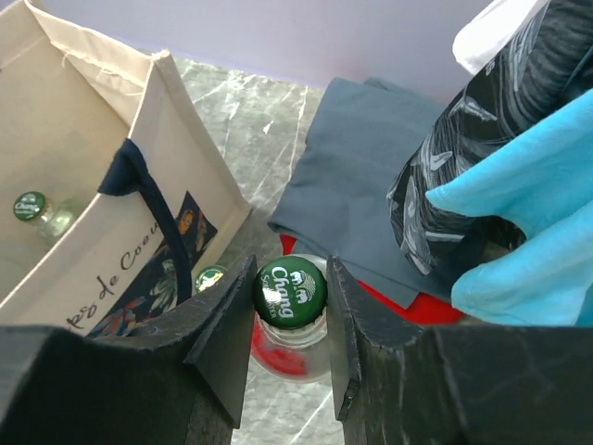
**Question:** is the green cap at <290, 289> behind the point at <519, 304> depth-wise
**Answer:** no

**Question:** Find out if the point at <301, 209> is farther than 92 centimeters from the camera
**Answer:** no

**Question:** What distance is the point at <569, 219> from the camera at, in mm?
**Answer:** 169 millimeters

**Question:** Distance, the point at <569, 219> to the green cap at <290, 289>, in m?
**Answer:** 0.138 meters

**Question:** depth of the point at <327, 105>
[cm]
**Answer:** 45.7 centimeters

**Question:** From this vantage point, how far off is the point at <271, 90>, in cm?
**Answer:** 54.9 centimeters

